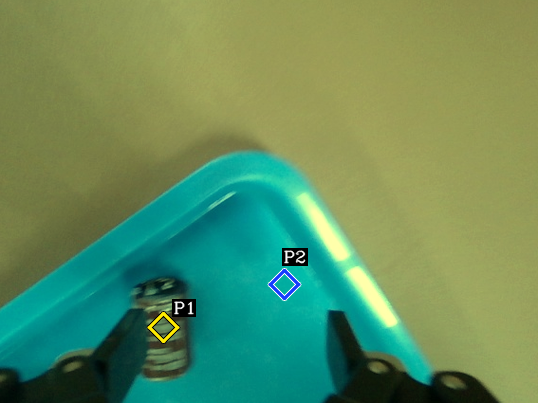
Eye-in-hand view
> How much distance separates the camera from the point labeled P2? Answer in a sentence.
The point labeled P2 is at a depth of 21.4 centimetres.
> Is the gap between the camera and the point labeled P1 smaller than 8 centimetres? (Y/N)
N
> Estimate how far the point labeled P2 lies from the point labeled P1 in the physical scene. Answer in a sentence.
The segment joining the point labeled P1 and the point labeled P2 has a length of 7.3 centimetres.
